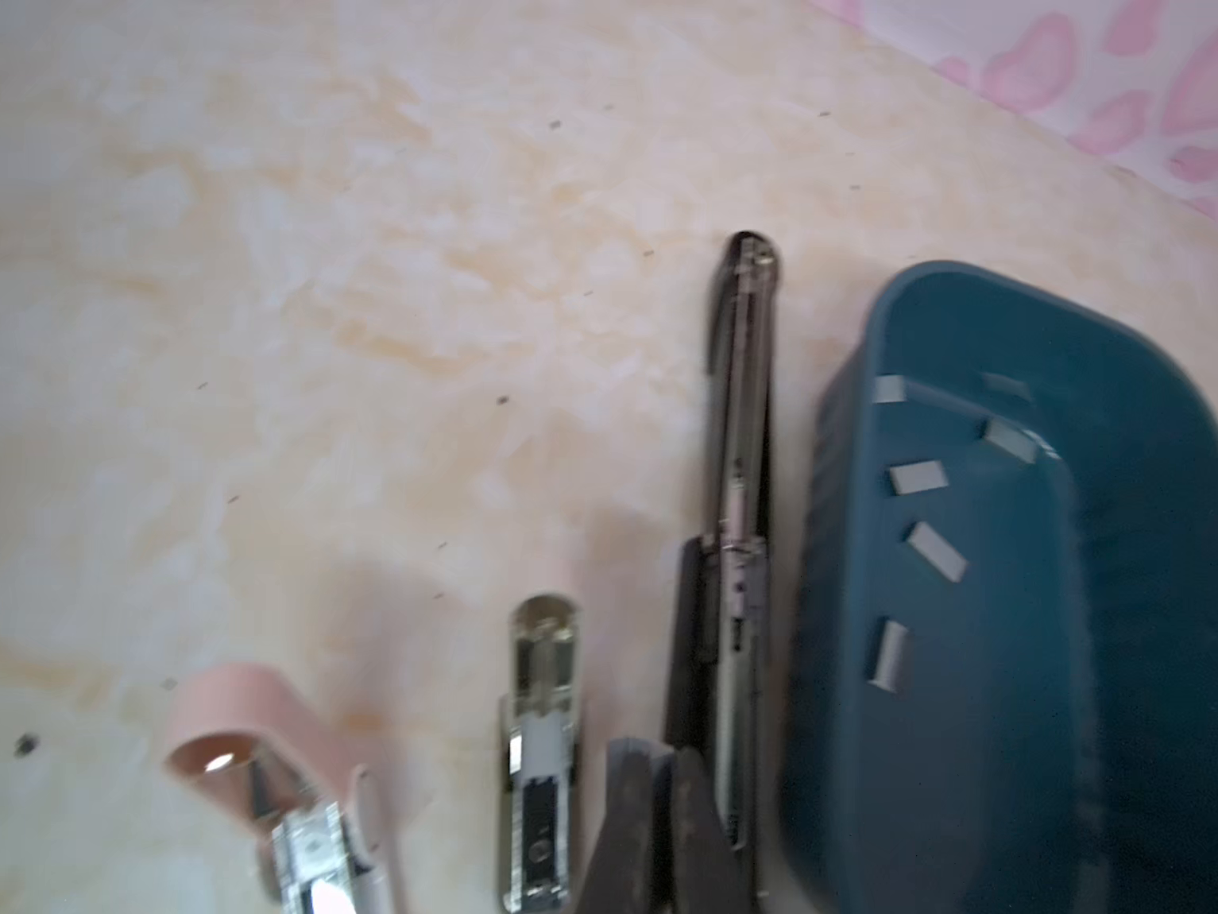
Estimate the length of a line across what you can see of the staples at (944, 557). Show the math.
True size ≈ 2.9 cm
Opposite edges: (913, 529), (963, 574)
Size in pixels = √((963 - 913)² + (574 - 529)²) = 67 px
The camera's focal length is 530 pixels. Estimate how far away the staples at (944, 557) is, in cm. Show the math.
Distance from the camera = focal length × true size / size in pixels = 530 × 2.9 / 67 = 22.9 cm
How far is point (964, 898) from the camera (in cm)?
19.8
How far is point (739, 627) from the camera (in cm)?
18.8
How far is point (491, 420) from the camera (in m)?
0.222
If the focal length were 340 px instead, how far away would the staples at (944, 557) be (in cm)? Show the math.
Distance from the camera = focal length × true size / size in pixels = 340 × 2.9 / 67 = 14.7 cm
